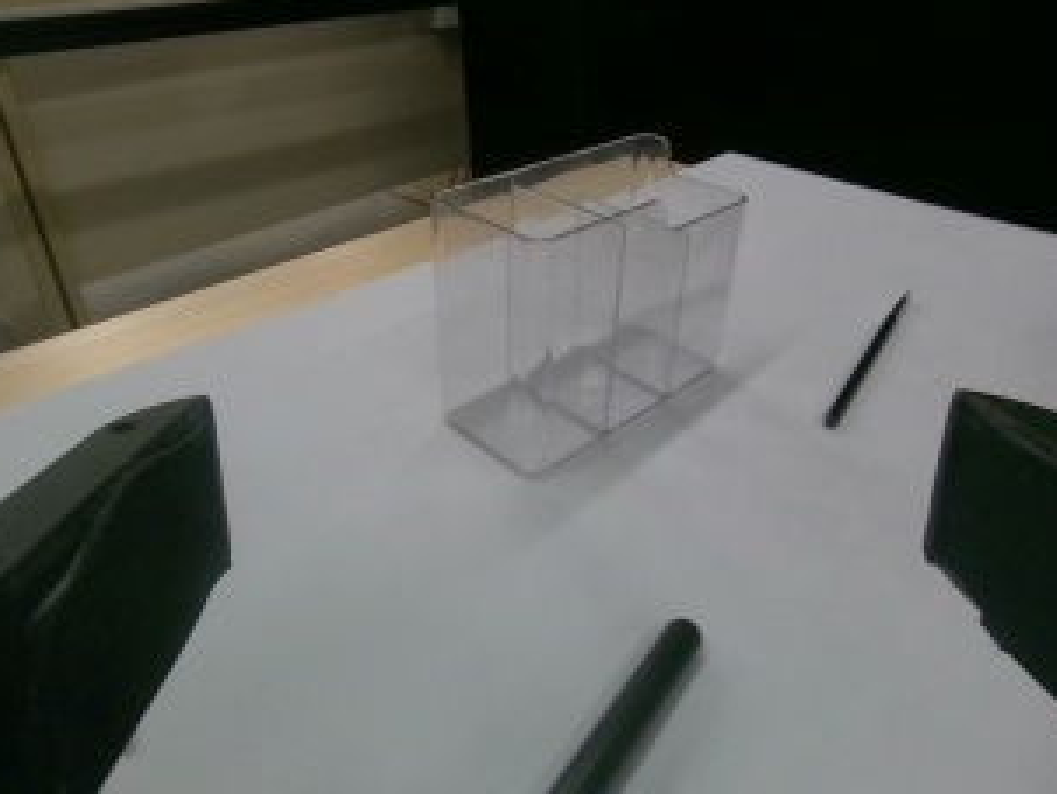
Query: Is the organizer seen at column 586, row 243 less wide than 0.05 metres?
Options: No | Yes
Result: No
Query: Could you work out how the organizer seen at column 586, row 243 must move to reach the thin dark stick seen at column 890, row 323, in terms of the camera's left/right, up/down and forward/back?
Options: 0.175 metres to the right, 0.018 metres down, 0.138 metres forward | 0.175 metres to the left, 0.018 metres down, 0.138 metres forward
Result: 0.175 metres to the right, 0.018 metres down, 0.138 metres forward
